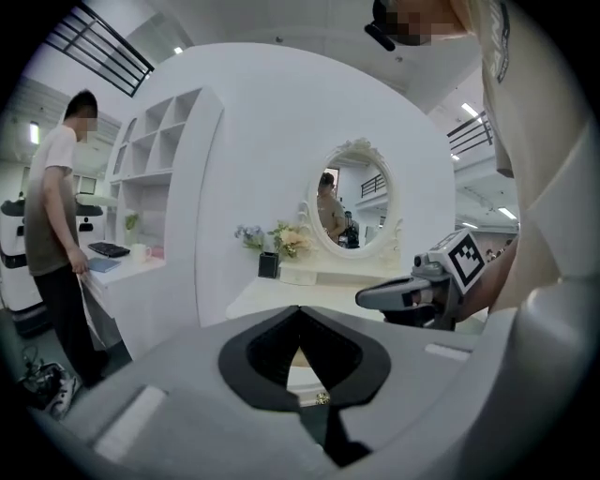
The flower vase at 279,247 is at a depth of 0.728 metres.
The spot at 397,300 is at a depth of 0.160 metres.
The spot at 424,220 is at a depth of 0.808 metres.
